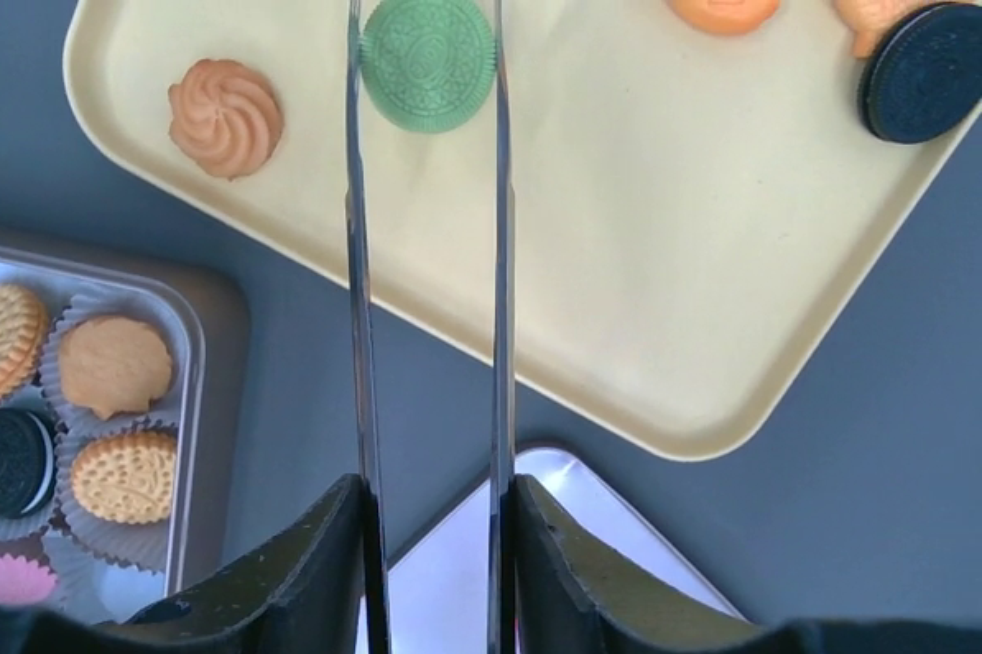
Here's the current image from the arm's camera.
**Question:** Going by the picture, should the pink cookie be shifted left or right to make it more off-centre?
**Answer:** left

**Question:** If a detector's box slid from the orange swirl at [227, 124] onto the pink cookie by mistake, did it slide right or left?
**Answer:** left

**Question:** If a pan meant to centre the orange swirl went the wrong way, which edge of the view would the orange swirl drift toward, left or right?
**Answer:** left

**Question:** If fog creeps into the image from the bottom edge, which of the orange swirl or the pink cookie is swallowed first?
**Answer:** the pink cookie

